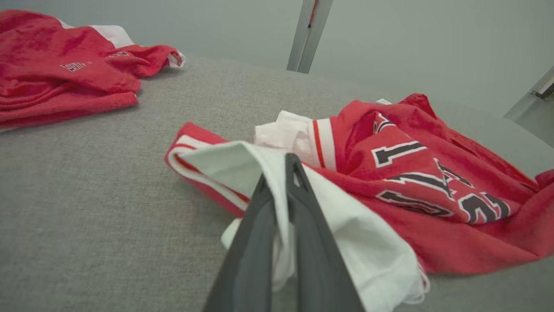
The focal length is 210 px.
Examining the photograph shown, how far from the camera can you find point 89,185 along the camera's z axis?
14.3 cm

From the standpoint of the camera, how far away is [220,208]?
151 millimetres

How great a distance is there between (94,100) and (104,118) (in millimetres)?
17

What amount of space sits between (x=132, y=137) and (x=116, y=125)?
0.02 metres

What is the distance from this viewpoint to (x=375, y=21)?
1.948 feet

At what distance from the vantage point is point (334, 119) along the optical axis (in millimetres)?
169

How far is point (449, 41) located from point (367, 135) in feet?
2.47

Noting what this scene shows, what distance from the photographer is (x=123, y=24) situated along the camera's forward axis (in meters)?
0.54

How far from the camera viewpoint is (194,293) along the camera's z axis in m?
0.12

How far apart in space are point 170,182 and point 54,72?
0.479 ft

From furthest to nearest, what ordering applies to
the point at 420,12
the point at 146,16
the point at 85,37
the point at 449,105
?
the point at 420,12 > the point at 146,16 > the point at 449,105 > the point at 85,37

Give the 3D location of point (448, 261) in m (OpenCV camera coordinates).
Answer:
(0.122, 0.080, 0.144)

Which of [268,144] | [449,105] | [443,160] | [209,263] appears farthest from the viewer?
[449,105]

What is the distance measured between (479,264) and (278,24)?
631mm

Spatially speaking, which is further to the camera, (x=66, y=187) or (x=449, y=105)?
(x=449, y=105)

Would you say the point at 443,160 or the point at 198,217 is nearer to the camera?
the point at 198,217

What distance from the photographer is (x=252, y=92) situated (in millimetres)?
273

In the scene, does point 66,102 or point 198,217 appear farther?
point 66,102

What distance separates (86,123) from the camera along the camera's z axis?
181mm

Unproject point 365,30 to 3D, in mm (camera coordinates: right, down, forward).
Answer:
(264, -348, 611)

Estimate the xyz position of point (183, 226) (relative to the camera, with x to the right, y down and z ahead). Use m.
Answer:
(-0.060, 0.051, 0.138)

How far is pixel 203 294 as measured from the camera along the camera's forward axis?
0.12 metres

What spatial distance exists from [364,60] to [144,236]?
735mm
